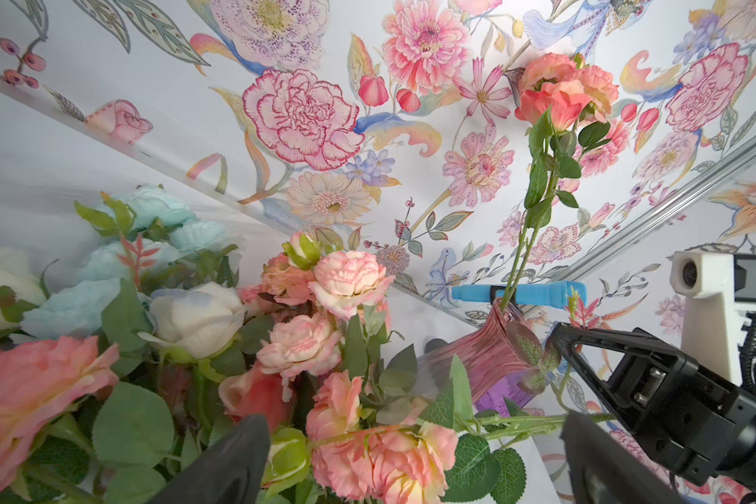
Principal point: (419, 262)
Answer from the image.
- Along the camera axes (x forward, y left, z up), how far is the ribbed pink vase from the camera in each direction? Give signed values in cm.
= (37.3, -8.8, -11.2)
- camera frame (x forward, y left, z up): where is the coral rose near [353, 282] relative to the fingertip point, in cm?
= (17.8, 5.7, 3.2)
